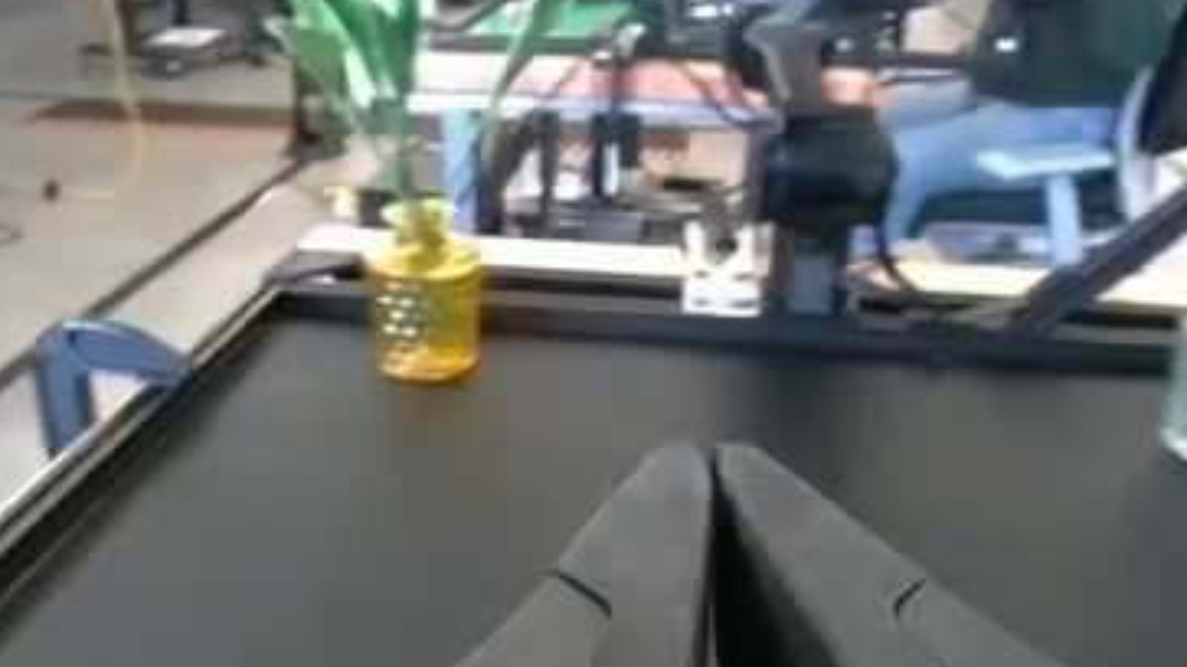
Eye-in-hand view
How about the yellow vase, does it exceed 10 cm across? No.
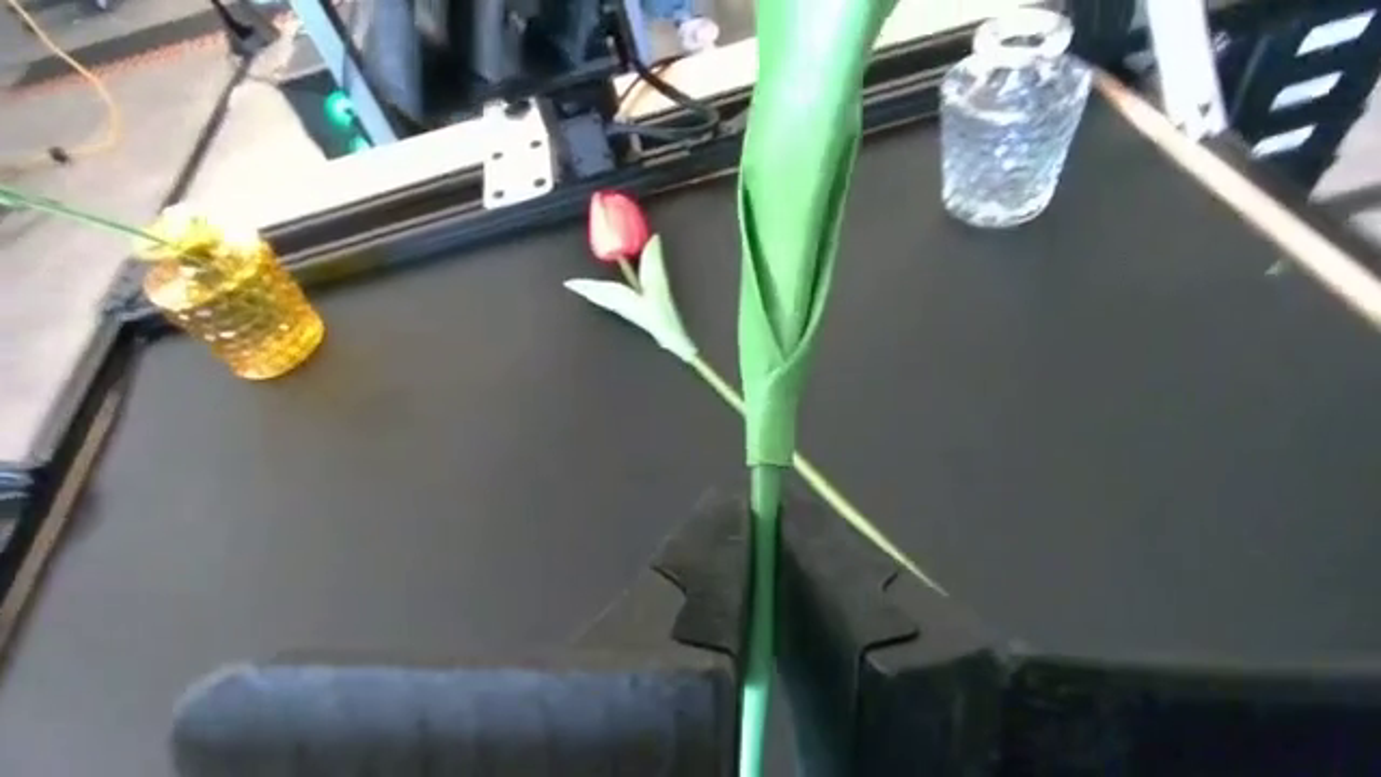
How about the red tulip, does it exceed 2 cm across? Yes.
